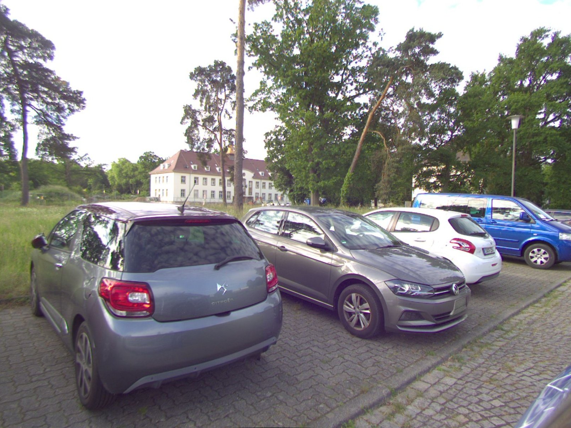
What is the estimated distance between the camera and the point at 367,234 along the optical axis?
5239 mm

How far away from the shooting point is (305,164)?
1689 inches

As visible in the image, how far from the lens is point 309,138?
135ft

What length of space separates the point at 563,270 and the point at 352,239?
301 inches

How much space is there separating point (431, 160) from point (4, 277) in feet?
168

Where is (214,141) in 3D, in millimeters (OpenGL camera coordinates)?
(-10887, 10779, -54095)

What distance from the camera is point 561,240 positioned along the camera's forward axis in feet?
31.2

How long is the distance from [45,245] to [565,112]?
5911cm

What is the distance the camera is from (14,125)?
3372 centimetres

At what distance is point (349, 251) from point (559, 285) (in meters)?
5.81

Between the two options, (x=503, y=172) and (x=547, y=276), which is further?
(x=503, y=172)

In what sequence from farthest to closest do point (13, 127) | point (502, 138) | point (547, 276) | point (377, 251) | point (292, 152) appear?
point (502, 138) → point (292, 152) → point (13, 127) → point (547, 276) → point (377, 251)

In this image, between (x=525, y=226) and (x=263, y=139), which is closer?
(x=525, y=226)

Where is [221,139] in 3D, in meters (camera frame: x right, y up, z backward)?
(-9.36, 10.57, -51.76)

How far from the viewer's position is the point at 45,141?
37391 mm

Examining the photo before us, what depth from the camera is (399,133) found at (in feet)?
130

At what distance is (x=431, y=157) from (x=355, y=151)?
14.8m

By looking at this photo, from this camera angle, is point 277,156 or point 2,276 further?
point 277,156

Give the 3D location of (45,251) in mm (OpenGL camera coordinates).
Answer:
(-2650, -399, -3828)

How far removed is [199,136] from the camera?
52.5 m

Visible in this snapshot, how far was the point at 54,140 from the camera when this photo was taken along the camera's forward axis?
126ft

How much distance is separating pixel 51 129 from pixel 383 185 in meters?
37.1

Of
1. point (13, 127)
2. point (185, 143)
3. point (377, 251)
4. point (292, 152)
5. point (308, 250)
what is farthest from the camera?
point (185, 143)
